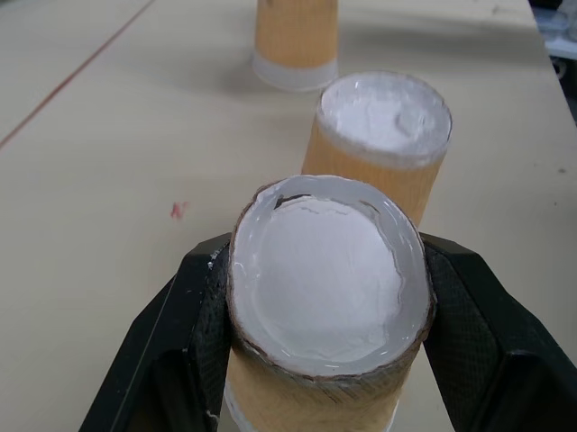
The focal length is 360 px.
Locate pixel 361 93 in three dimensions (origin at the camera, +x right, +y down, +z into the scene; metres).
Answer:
(0.030, -0.051, 0.145)

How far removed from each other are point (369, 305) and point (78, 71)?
30.9 cm

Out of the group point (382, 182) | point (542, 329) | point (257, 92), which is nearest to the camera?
point (542, 329)

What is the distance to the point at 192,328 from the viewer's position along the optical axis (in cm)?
6.1

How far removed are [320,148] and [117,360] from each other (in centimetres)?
10.2

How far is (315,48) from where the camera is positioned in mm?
260

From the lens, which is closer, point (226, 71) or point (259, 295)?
point (259, 295)

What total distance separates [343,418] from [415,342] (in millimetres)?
26

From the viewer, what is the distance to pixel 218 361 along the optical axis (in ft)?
0.242

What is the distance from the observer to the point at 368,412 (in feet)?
0.275

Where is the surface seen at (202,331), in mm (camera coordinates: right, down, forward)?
(-15, 21, 64)

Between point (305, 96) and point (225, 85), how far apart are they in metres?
0.064

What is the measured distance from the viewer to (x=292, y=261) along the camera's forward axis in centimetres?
8.5

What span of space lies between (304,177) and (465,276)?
49 mm

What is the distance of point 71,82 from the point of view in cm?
27.5

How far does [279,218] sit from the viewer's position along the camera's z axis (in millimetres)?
92

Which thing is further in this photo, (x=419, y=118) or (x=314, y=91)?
(x=314, y=91)

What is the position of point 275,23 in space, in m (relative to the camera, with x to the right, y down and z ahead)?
(-0.009, -0.134, 0.246)

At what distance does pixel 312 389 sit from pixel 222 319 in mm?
24

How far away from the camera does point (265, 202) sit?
3.74 inches

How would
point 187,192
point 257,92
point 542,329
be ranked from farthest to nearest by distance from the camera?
point 257,92, point 187,192, point 542,329

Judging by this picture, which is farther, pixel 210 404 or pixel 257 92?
pixel 257 92

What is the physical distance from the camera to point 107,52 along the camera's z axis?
0.992 ft
